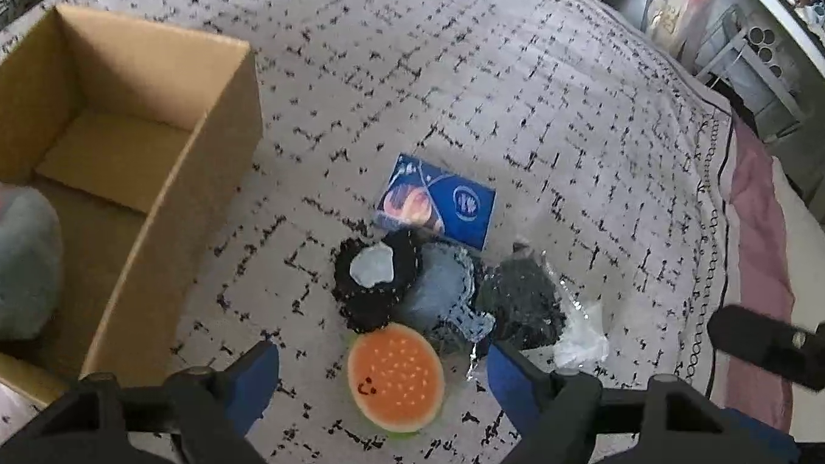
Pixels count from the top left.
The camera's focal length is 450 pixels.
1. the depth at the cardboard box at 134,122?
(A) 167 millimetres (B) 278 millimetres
(B) 278 millimetres
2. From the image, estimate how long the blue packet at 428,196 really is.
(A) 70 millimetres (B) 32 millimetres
(A) 70 millimetres
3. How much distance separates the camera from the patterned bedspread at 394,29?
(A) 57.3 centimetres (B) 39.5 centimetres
(B) 39.5 centimetres
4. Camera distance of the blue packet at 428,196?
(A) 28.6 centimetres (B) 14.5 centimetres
(A) 28.6 centimetres
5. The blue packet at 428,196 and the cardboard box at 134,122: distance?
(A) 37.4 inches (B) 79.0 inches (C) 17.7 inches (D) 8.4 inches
(D) 8.4 inches
